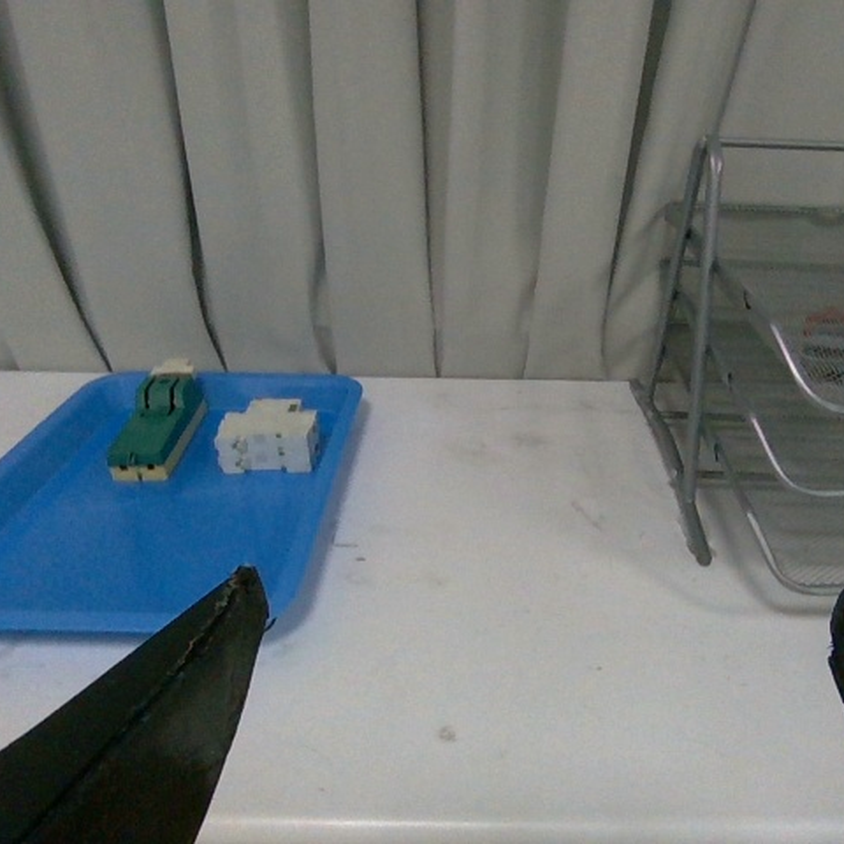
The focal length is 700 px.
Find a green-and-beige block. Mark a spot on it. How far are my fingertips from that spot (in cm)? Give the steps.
Where the fingertips would meet: pixel (534, 580), depth ≈ 10.2 cm
Green-and-beige block: pixel (157, 428), depth ≈ 58.9 cm
Forward = object depth - fingertip depth = 58.9 - 10.2 = 48.7 cm
Right of the fingertips ≈ -27.4 cm
Down from the fingertips ≈ -2.5 cm
Total distance = √(forward² + right² + down²) = √(48.7² + (-27.4)² + (-2.5)²) = 55.9 cm
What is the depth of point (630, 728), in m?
0.381
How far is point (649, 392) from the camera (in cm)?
68.3
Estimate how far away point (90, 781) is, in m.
0.063
